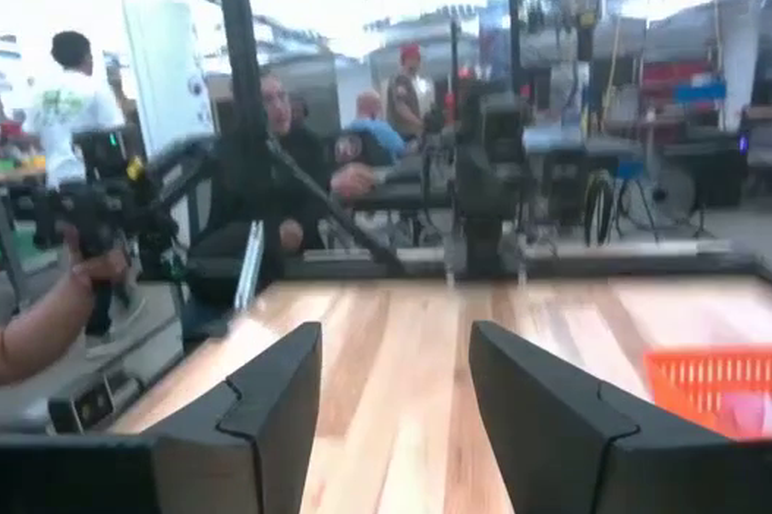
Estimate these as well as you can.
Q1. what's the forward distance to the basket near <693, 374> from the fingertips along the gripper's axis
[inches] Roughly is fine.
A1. Still 9 inches.

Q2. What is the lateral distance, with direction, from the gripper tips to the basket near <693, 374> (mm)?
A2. 267 millimeters to the right, more or less.

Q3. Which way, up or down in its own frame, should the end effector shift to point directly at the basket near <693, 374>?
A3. Go down.

